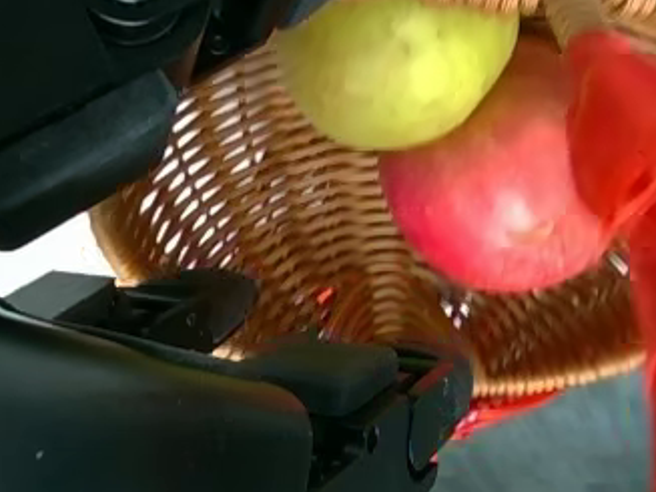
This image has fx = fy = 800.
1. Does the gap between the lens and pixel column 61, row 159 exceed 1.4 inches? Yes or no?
Yes
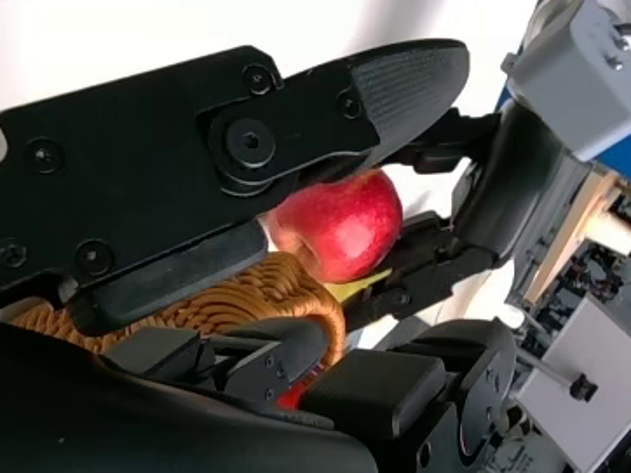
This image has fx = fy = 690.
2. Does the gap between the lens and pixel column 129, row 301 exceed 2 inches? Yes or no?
Yes
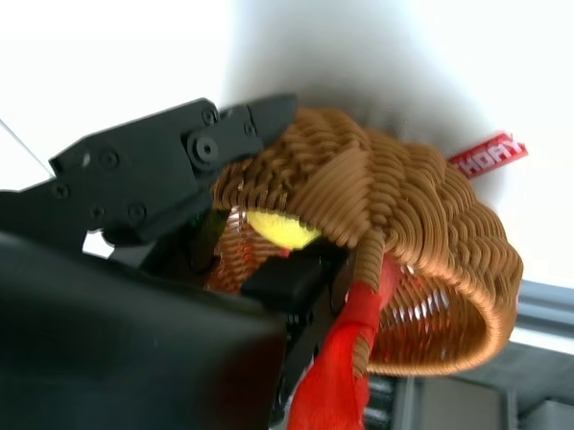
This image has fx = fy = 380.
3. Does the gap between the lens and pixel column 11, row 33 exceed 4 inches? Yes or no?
Yes
